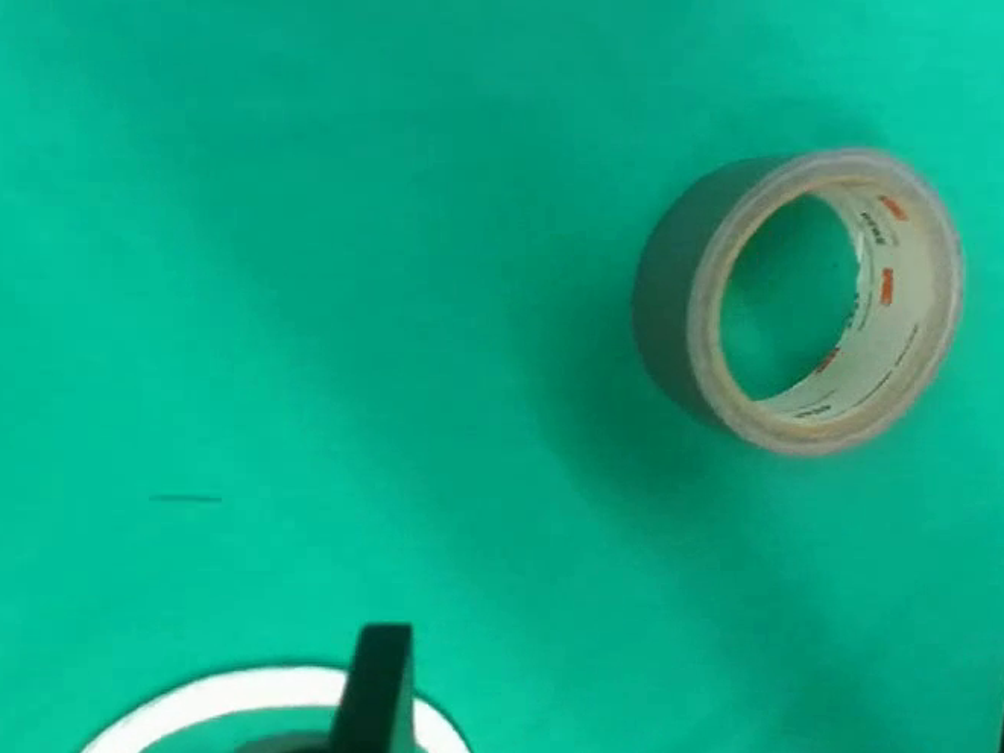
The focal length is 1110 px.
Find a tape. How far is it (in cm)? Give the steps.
Location: (861, 386)
Endpoints: (636, 324), (962, 287)
Size in the image = √((962 - 636)² + (324 - 287)²) = 328 px
Actual size ≈ 10.7 cm
Distance = focal length · actual size / size in the image = 1110 · 10.7 / 328 = 36.2 cm
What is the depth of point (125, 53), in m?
0.333
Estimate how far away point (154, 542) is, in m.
0.377
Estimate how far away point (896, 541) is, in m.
0.456
